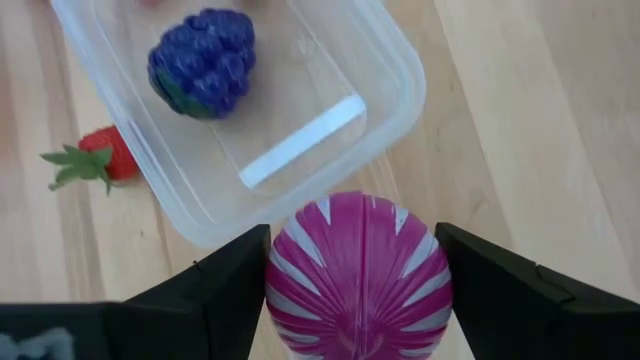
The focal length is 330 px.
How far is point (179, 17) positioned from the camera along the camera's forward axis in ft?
0.672

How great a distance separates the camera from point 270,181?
18.5 centimetres

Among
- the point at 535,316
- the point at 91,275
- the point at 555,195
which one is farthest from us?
the point at 91,275

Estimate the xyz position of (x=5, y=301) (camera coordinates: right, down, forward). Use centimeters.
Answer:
(-20.5, 7.7, 20.8)

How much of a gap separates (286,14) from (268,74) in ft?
0.125

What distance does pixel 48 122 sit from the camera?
21.5 cm

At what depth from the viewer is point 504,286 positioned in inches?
2.77

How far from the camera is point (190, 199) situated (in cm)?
19.2

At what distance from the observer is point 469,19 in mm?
175

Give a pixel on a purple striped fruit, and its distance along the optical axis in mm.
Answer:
(360, 261), 79 mm

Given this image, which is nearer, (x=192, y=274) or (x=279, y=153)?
(x=192, y=274)

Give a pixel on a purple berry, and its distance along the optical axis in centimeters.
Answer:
[205, 62], 15.1 centimeters

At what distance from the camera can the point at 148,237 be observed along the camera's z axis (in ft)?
0.640

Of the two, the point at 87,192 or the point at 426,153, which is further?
the point at 87,192

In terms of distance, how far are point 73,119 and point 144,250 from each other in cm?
10.2

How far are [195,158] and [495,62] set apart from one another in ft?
0.581

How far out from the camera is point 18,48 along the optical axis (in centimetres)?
22.4

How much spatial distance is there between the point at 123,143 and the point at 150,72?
0.048 m

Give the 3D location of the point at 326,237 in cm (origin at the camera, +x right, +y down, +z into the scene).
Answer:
(0.1, 1.4, 8.2)
